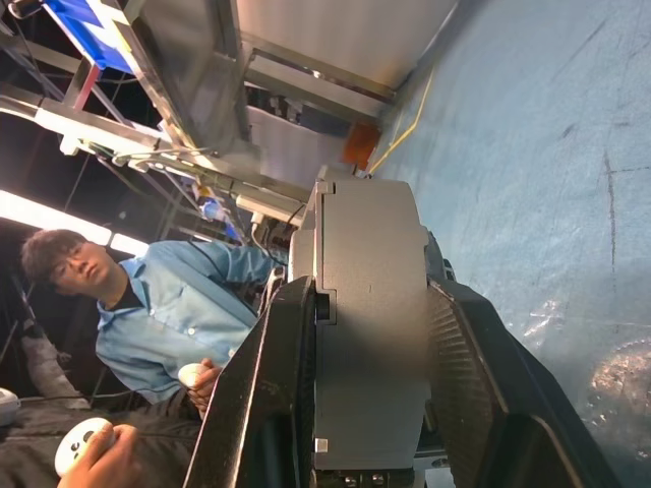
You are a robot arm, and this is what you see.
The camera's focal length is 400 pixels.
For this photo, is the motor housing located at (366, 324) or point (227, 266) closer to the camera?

The motor housing located at (366, 324) is the nearer one.

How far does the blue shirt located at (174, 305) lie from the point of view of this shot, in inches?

Roughly 50.7 inches from the viewpoint.

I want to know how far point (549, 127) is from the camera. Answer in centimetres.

Maybe 24.8 centimetres.

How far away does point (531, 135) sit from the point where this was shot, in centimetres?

I'd estimate 26.7 centimetres.

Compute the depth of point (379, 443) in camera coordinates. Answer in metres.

Close to 0.098 metres.

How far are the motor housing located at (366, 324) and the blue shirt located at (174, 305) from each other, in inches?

The distance is about 51.4 inches.

